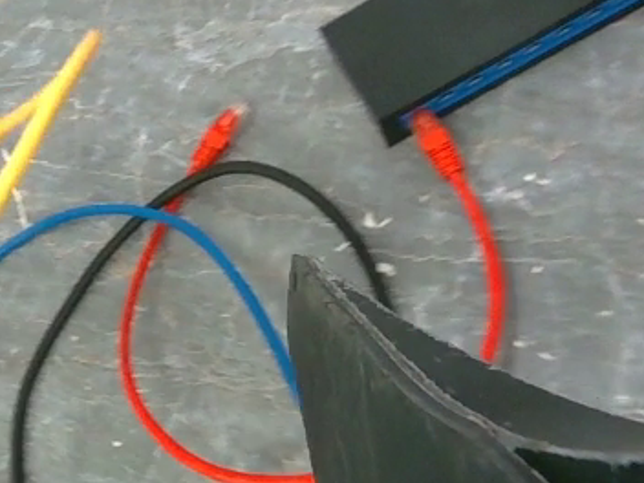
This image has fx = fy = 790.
1. Please tell me the depth of the spot at (x=50, y=377) as seen from the camera.
around 41 cm
2. How far off is the spot at (x=147, y=154) from whoever took this picture?
around 44 cm
3. What's the distance to the spot at (x=10, y=213) from the camera position?
around 46 cm
4. Any idea how far the spot at (x=50, y=377) is from the spot at (x=10, y=213)?
around 11 cm
5. Check whether the distance from the camera to the spot at (x=531, y=183) exceeds 90 cm. Reply YES or NO.
NO
